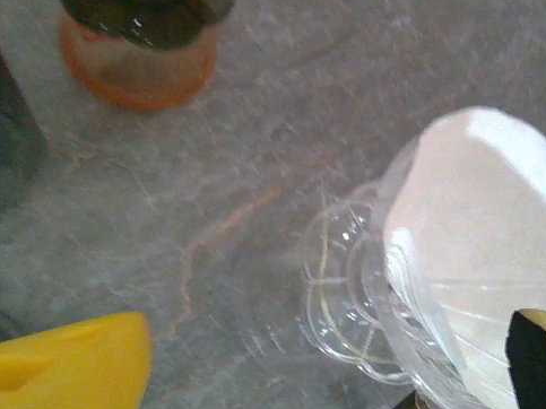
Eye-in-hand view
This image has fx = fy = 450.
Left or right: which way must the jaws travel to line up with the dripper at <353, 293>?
right
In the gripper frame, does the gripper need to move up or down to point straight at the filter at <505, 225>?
down
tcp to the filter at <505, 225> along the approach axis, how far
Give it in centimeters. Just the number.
7.6
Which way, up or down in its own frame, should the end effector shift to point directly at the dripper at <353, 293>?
down
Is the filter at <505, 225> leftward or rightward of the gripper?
right
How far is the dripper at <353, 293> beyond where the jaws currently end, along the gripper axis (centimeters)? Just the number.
19.1
